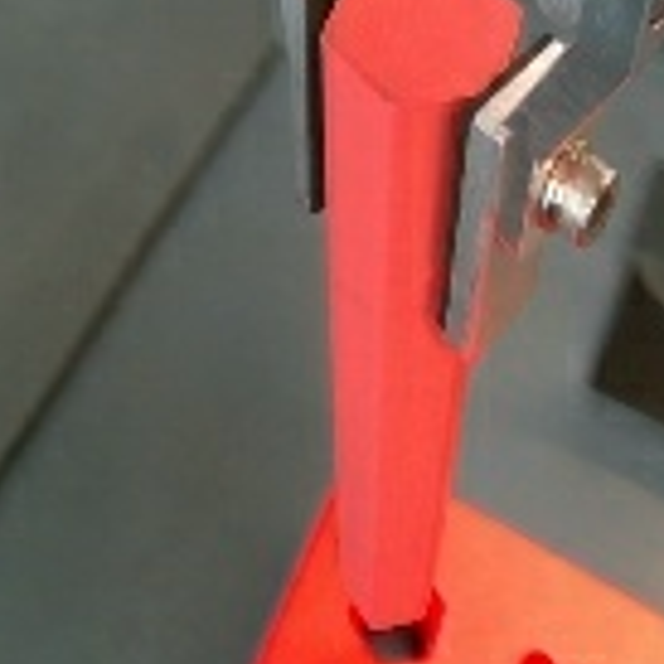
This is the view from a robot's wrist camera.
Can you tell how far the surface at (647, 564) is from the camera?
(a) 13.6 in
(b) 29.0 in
(a) 13.6 in
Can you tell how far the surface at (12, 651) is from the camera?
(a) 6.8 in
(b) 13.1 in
(b) 13.1 in
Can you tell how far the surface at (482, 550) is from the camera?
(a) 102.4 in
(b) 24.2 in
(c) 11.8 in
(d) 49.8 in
(c) 11.8 in
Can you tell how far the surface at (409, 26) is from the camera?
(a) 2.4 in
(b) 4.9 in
(b) 4.9 in
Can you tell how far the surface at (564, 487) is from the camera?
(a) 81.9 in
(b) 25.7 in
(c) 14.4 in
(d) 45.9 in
(c) 14.4 in
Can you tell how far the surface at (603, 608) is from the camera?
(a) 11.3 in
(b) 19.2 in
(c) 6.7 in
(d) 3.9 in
(a) 11.3 in
